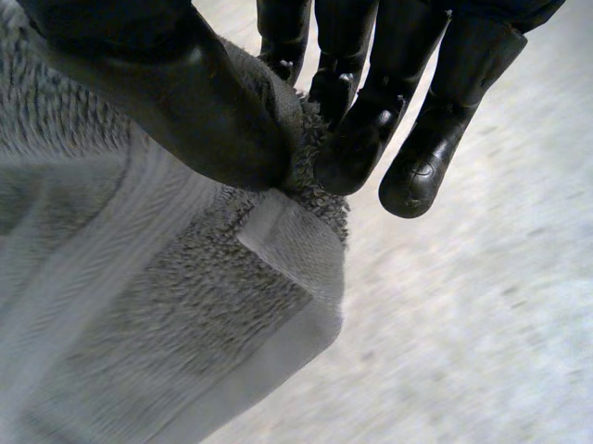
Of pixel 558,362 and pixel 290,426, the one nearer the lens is pixel 290,426.
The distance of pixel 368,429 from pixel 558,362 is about 32.4 cm.
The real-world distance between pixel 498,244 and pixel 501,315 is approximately 12.0 cm.
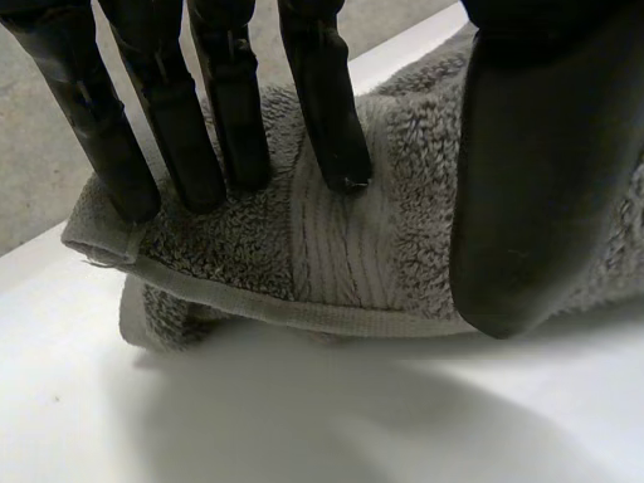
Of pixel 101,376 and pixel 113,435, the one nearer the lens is pixel 113,435.
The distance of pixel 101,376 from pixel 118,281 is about 10.6 cm.
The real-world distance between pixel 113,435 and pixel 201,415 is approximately 3.8 cm.
